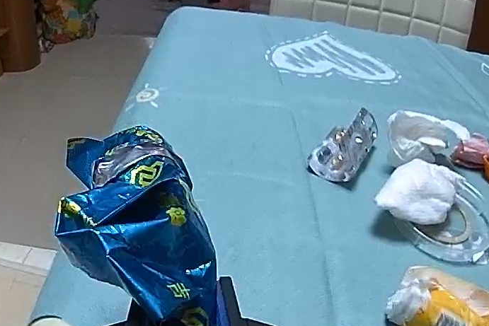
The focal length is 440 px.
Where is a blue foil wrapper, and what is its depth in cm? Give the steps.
Position in the image: (137, 232)
Edge pixels: (78, 267), (204, 223)
Size in the image = √((204 - 78)² + (267 - 223)²) = 133 px
Physical size ≈ 3.3 cm
Distance from the camera = focal length × physical size / size in the image = 440 × 3.3 / 133 = 10.9 cm
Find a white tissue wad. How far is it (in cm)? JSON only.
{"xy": [424, 136], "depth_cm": 29.9}
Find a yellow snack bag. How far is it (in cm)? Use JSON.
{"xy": [456, 315], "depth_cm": 18.3}
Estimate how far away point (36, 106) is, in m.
1.91
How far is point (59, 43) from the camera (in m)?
2.50
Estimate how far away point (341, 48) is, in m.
0.52
